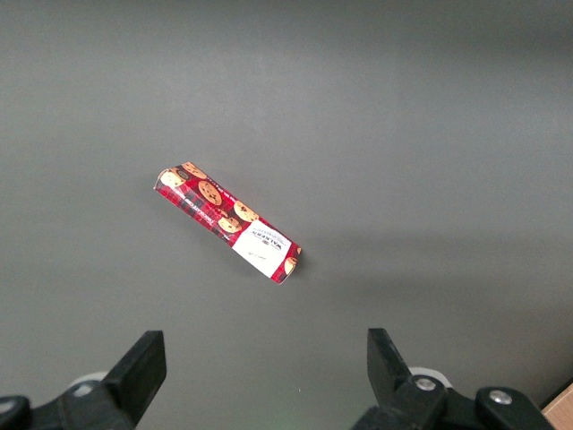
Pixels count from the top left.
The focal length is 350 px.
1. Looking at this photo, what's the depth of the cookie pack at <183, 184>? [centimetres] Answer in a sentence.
Seen from the camera, the cookie pack at <183, 184> lies at a depth of 50.5 centimetres.
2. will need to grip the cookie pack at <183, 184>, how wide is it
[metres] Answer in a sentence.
The width across the cookie pack at <183, 184> works out to 0.066 metres.
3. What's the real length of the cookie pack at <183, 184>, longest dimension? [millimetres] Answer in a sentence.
Measured along its longest side, the cookie pack at <183, 184> is about 240 millimetres.
